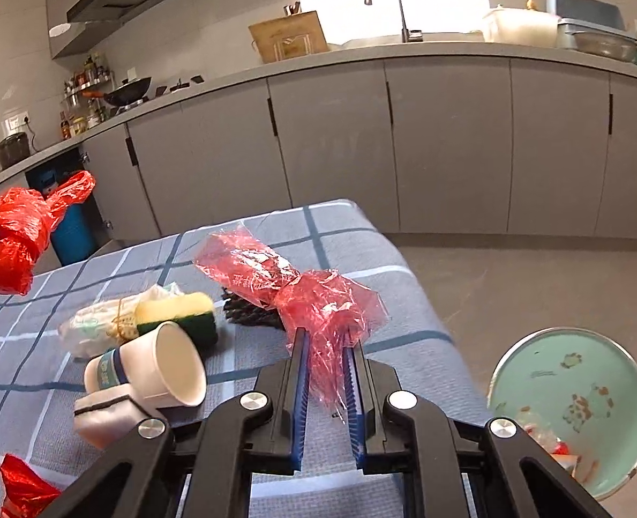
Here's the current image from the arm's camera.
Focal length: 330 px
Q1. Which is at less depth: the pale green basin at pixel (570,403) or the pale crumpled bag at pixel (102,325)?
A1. The pale crumpled bag

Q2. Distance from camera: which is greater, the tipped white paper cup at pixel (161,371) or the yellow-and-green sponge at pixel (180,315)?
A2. The yellow-and-green sponge

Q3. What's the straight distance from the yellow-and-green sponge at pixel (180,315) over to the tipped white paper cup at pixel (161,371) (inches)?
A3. Roughly 2.3 inches

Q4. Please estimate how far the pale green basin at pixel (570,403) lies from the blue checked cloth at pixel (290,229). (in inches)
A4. Roughly 19.6 inches

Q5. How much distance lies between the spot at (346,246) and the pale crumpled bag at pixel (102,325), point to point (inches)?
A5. Roughly 11.5 inches

